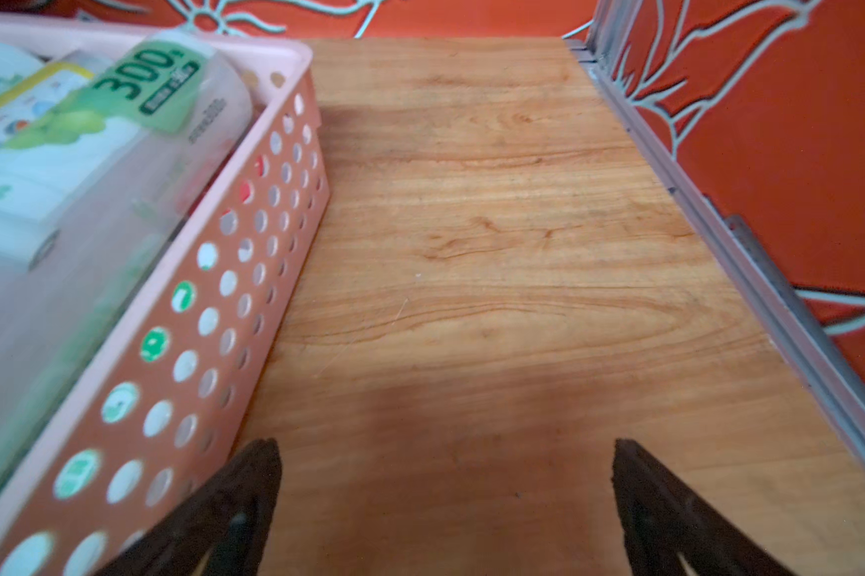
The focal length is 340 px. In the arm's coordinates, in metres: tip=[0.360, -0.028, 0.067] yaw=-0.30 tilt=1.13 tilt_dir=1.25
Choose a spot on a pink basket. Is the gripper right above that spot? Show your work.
Pink basket: at (149, 454)
Where the gripper would land: (446, 490)
Gap right in the picture: about -0.086 m
Gap up in the picture: about 0.001 m
Picture right, in the arm's axes = (cos(yaw), sin(yaw)) = (cos(-0.30), sin(-0.30)) = (0.955, -0.296)
Picture up, in the arm's axes = (-sin(yaw), cos(yaw)) = (0.296, 0.955)
Move = gap right * picture right + gap up * picture up = -0.086 * (0.955, -0.296) + 0.001 * (0.296, 0.955) = (-0.082, 0.026) m
Target = tip + move = (0.360, -0.028) + (-0.082, 0.026) = (0.278, -0.002) m
Distance to move = sqrt((-0.082)^2 + 0.026^2) = 0.086 m
Lined up (within 0.02 m)? 0.086 >= 0.02, so no
